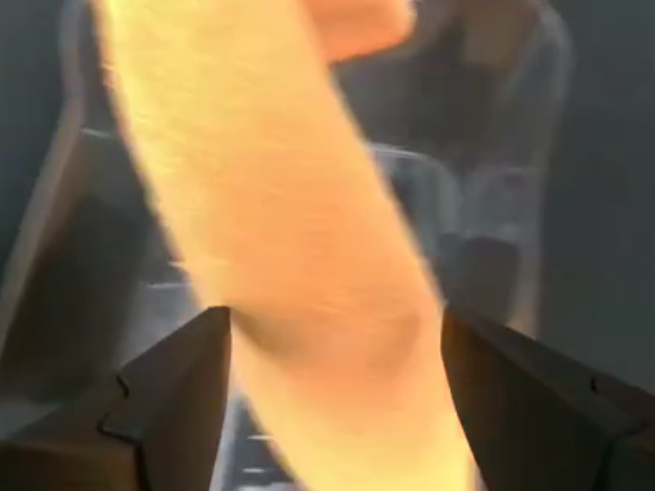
1. I want to know how far the spot at pixel x=239, y=285 is from the camera.
Estimated at 10.3 cm.
2. What's the distance from my viewpoint to the spot at pixel x=397, y=110?
28.9 cm from the camera.
3. How far do you reckon the spot at pixel x=207, y=118 is from the spot at pixel x=239, y=285?
Around 3.2 cm.
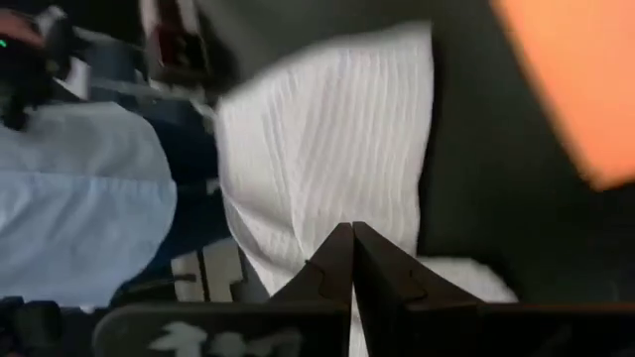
4. I want to know how far the spot at pixel x=292, y=282 is from the camera.
Estimated at 6.5 cm.
5. What's the distance from my viewpoint to the spot at pixel x=353, y=193?
18.4 cm from the camera.
6. How far do you reckon the spot at pixel x=292, y=282 is from the spot at pixel x=431, y=47?
Around 14.7 cm.
